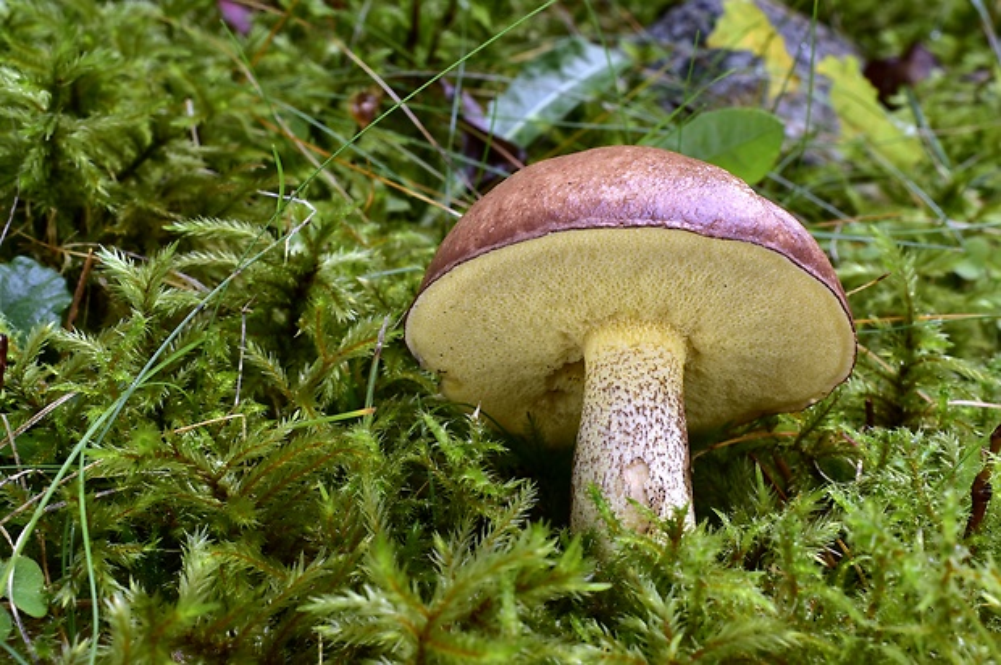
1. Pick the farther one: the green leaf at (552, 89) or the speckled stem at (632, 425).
The green leaf.
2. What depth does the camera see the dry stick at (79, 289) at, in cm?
23.6 cm.
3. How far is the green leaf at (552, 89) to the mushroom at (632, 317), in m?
0.152 m.
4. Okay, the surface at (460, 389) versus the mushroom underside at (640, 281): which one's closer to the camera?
The mushroom underside at (640, 281).
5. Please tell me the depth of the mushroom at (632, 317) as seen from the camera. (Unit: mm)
218 mm.
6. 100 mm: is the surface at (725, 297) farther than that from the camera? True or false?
True.
